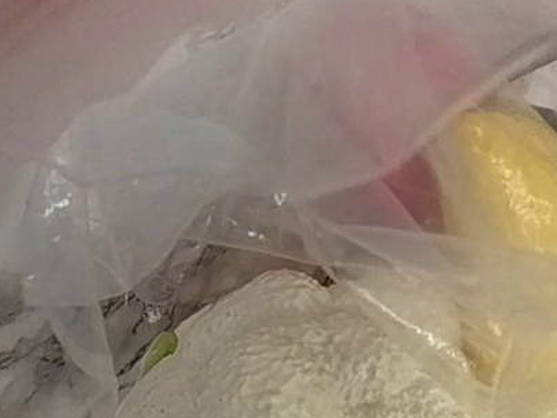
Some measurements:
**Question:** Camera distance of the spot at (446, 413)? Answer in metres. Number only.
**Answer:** 0.093

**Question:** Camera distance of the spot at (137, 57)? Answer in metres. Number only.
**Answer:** 0.187

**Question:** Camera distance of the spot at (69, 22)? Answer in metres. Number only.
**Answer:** 0.180

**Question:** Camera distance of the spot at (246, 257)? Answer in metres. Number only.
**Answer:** 0.181

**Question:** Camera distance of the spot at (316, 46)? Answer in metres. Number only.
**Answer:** 0.211

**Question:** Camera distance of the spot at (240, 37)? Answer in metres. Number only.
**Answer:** 0.204

